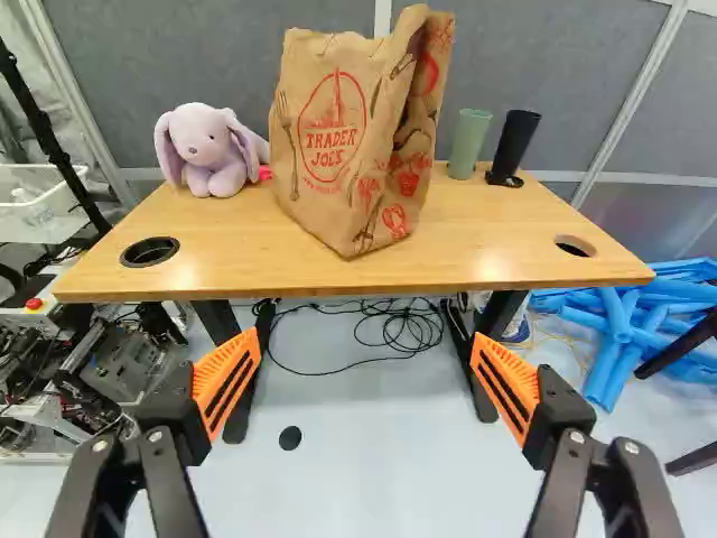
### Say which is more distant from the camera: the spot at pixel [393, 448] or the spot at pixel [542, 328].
spot at pixel [542, 328]

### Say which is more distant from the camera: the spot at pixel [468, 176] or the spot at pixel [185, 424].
spot at pixel [468, 176]

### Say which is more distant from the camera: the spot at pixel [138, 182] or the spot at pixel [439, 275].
spot at pixel [138, 182]

